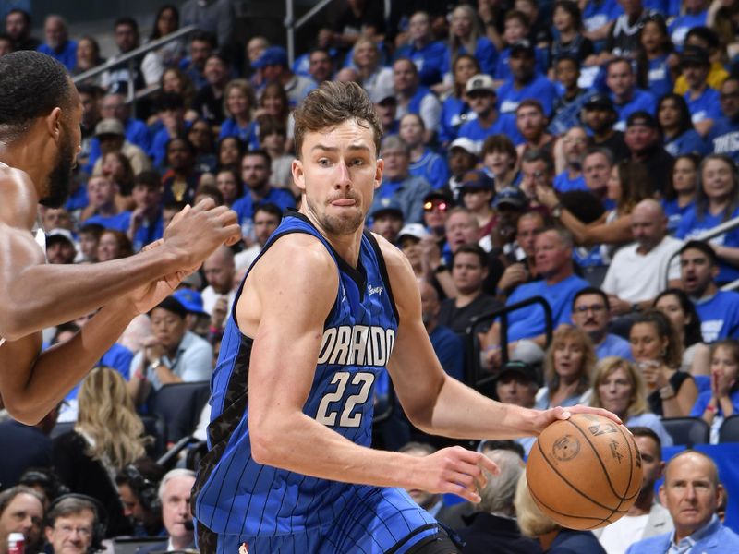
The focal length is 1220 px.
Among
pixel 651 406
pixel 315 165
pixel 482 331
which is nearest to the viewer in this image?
pixel 315 165

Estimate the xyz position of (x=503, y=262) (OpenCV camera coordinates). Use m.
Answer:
(1.14, -0.12, 10.41)

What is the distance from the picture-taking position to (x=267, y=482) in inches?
155

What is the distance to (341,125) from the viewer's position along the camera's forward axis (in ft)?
13.3

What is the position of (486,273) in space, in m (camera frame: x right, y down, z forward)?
(0.95, -0.03, 9.98)

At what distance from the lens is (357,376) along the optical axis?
4000mm

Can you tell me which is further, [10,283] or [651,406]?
[651,406]

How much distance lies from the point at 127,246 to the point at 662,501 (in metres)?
6.59

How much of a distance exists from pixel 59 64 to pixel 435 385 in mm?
1744

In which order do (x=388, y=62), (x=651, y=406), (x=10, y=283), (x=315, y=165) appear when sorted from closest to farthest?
(x=10, y=283), (x=315, y=165), (x=651, y=406), (x=388, y=62)

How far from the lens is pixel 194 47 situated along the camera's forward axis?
54.7 feet

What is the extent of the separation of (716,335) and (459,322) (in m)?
1.93

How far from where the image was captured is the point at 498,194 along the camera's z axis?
10.9 metres

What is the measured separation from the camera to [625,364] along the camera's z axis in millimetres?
7574

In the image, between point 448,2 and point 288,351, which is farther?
point 448,2

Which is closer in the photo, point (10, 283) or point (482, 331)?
point (10, 283)

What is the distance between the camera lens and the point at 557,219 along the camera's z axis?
33.7ft

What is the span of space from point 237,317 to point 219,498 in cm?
59

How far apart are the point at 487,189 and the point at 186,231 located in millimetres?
7452

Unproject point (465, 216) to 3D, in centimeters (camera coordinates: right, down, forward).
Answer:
(82, -52, 1048)

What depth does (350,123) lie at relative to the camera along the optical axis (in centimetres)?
407

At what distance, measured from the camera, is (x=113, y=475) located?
8.33 metres

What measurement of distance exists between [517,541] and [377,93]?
860 cm
